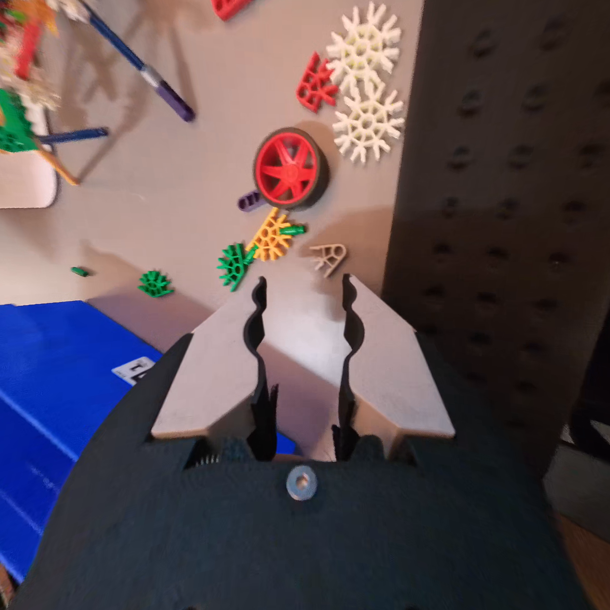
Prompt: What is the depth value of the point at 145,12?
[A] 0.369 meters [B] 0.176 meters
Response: B

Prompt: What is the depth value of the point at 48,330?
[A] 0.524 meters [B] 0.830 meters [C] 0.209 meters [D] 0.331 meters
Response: C

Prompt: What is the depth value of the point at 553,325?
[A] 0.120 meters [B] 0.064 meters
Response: A

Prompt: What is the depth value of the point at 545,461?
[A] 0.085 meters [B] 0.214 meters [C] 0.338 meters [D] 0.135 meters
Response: D

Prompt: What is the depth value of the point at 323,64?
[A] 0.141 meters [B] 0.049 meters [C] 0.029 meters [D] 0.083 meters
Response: A

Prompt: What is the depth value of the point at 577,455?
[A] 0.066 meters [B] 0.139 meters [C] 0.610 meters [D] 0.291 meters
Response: D

